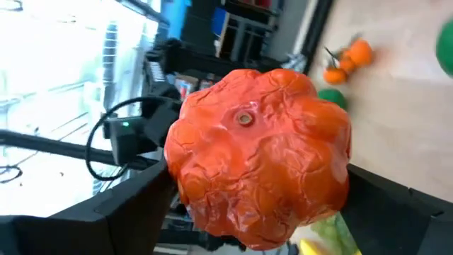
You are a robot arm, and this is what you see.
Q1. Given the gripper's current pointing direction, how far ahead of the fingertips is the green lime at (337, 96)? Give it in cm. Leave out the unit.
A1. 34.0

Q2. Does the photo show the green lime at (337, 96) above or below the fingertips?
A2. above

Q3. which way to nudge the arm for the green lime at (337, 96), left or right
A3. right

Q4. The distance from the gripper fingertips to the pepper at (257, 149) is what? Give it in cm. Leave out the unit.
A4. 3.0

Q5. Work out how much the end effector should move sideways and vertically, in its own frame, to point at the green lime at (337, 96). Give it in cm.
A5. right 20.1 and down 4.1

